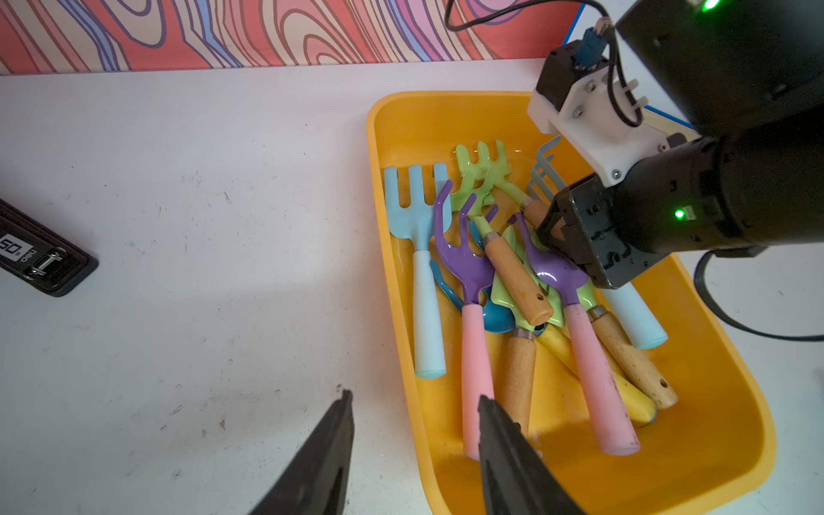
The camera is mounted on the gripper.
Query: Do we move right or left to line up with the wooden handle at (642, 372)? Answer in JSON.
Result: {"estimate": "right"}
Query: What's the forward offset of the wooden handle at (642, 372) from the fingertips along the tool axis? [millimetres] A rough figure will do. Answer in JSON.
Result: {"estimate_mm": 115}
